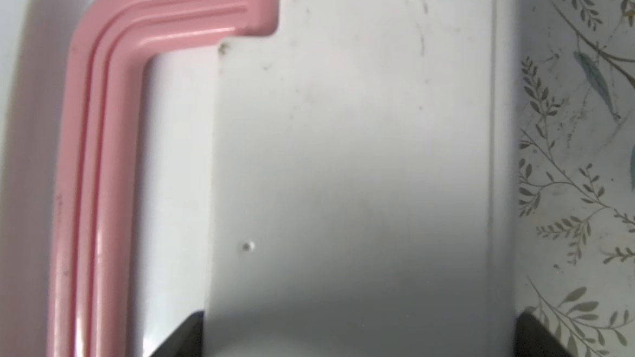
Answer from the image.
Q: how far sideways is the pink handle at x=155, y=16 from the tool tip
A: left: 51 millimeters
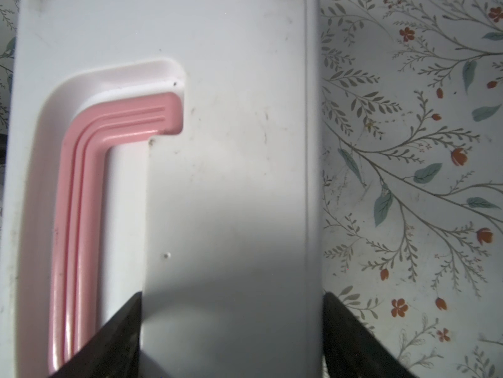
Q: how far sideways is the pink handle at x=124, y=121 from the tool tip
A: left: 47 millimeters
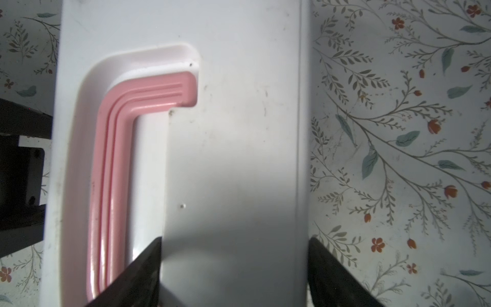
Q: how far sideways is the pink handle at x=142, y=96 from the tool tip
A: left: 49 millimeters
